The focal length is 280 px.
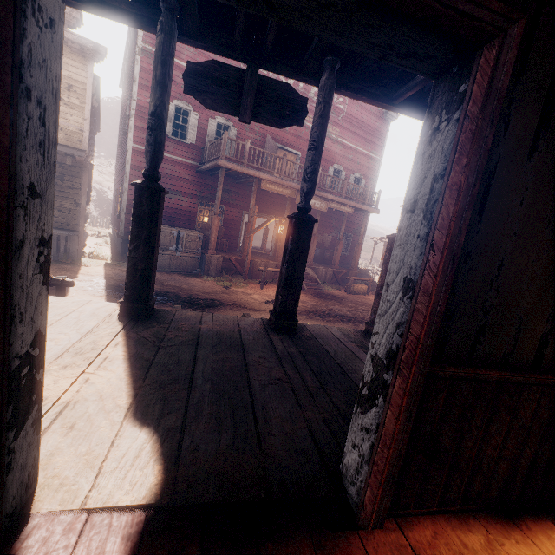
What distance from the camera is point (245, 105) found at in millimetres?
3994

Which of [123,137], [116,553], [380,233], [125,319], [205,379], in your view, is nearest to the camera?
[116,553]

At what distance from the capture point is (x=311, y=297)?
1177 centimetres

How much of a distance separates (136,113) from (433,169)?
14263 mm

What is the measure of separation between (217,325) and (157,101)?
2.78 meters

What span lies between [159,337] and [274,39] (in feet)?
13.3

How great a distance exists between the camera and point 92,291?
7.32 m

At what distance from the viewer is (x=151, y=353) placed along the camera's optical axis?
269cm

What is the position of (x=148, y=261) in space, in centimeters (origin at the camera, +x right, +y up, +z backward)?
(-160, 20, -345)

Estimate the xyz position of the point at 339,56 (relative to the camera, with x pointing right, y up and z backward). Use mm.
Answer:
(800, 2847, -3580)

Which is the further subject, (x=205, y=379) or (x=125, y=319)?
(x=125, y=319)

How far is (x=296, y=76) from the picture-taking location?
4031 mm

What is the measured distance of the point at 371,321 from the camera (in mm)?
4508

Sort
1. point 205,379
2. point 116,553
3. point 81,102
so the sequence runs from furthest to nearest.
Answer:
point 81,102, point 205,379, point 116,553

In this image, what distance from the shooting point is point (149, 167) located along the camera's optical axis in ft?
10.9

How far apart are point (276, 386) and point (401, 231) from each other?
5.72 ft

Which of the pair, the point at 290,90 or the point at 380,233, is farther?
the point at 380,233

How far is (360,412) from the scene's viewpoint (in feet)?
5.04

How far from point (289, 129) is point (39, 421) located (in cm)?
1732

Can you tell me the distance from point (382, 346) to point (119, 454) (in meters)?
1.54

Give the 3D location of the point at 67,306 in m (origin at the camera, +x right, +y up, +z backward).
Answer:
(-2.61, -0.36, -3.45)

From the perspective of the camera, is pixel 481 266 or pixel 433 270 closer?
pixel 433 270

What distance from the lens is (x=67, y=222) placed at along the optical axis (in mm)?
11438
